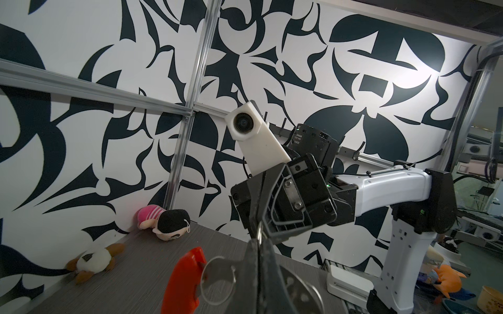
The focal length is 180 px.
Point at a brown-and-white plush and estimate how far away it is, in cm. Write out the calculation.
Position in the image: (97, 261)
Opposite edges: (92, 250), (101, 271)
Span in pixels = √((101 - 92)² + (271 - 250)²) = 23 px
Actual span ≈ 5.5 cm
Depth = focal length × actual span / span in pixels = 180 × 5.5 / 23 = 43.0 cm
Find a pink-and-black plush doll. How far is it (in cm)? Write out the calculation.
Position in the image: (168, 223)
Opposite edges: (137, 219), (190, 227)
Span in pixels = √((190 - 137)² + (227 - 219)²) = 54 px
Actual span ≈ 18.2 cm
Depth = focal length × actual span / span in pixels = 180 × 18.2 / 54 = 60.7 cm
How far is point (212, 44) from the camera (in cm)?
73.6
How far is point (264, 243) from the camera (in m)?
0.086
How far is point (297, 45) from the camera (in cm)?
70.0
